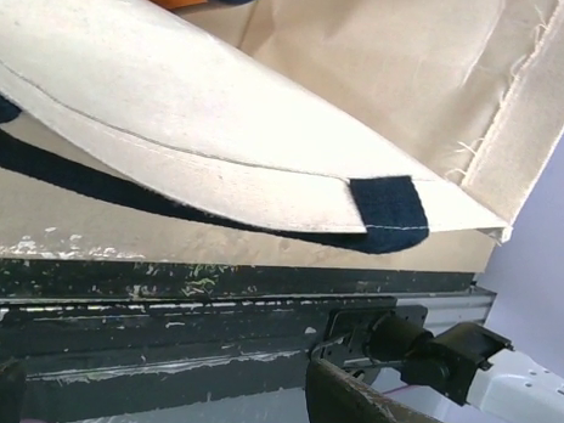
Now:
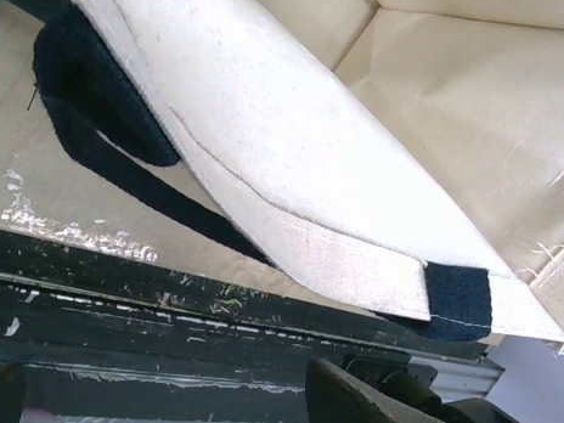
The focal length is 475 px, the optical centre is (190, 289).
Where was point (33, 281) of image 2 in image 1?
[2, 300]
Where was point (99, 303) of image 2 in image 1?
[69, 308]
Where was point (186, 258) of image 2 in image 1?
[145, 247]
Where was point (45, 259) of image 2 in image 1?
[8, 277]
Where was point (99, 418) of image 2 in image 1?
[97, 419]
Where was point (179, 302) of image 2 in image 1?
[150, 292]
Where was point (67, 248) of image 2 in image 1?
[27, 262]
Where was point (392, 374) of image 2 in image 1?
[380, 320]
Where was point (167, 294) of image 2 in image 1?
[137, 287]
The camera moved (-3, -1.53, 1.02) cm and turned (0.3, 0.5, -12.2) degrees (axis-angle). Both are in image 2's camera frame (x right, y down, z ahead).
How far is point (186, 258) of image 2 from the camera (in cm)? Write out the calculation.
Same point in image 1: (145, 247)
Lens distortion: small
Corrected for the turn = (145, 247) rotated by (-0.3, -0.5, 12.2) degrees = (151, 240)
Shift in x = 151 - 186 = -35 px
Pixels from centre = 151 - 190 = -39 px
Depth = (focal length * move right - pixels from centre * move ahead) / shift = (475 * (-3) - (-39) * 1.02) / (-35) = (-1425 - (-39.78)) / (-35) = -1385.22 / (-35) = 39.6 cm
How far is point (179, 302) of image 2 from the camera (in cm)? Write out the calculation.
Same point in image 1: (150, 292)
Lens distortion: small
Corrected for the turn = (150, 292) rotated by (-0.3, -0.5, 12.2) degrees = (146, 286)
Shift in x = 146 - 179 = -33 px
Pixels from centre = 146 - 190 = -44 px
Depth = (focal length * move right - pixels from centre * move ahead) / shift = (475 * (-3) - (-44) * 1.02) / (-33) = (-1425 - (-44.88)) / (-33) = -1380.12 / (-33) = 41.8 cm
